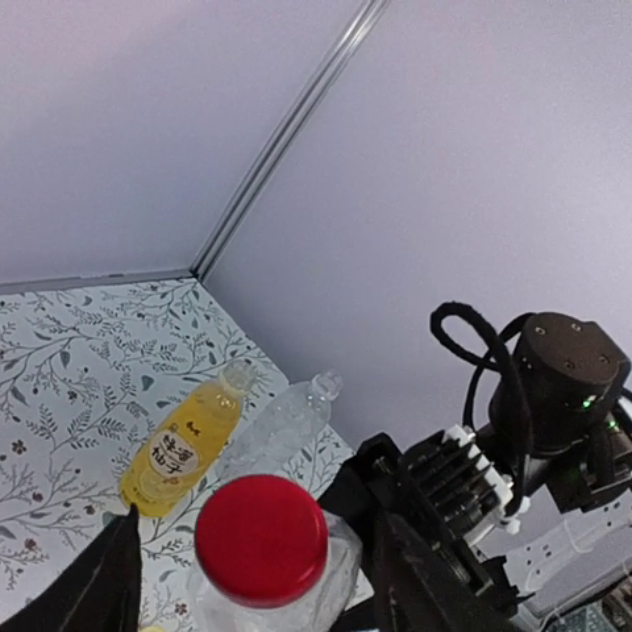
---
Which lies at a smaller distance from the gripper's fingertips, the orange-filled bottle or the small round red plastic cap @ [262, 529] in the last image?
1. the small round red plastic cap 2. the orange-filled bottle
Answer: 1. the small round red plastic cap
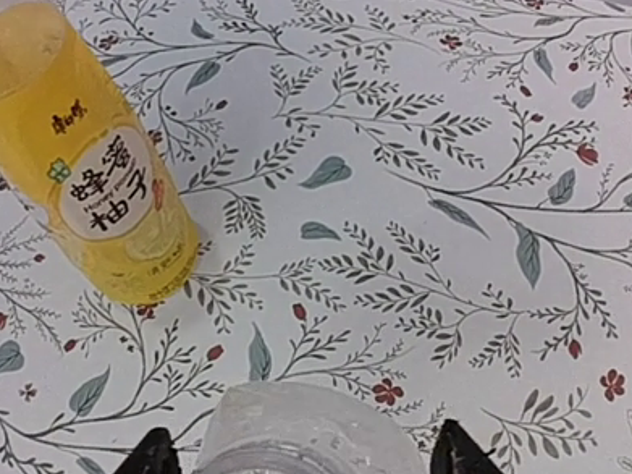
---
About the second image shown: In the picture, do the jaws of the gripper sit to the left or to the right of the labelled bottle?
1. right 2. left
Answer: 1. right
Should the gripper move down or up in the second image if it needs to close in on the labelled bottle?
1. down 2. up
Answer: 2. up
